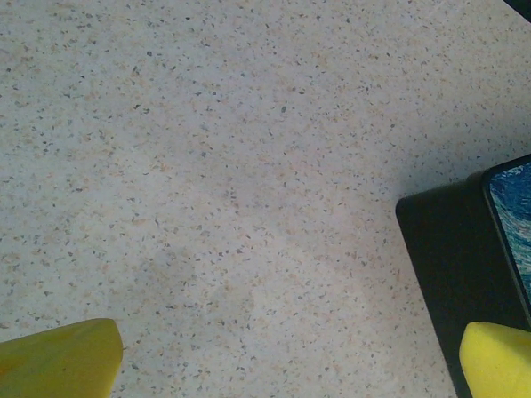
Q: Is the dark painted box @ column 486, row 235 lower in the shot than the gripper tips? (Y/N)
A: N
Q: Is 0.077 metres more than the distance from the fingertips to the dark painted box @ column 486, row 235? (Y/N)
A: N
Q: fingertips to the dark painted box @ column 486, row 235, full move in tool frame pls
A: right 0.115 metres, down 0.030 metres and forward 0.107 metres
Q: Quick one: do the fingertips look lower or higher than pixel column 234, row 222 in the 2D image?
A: lower
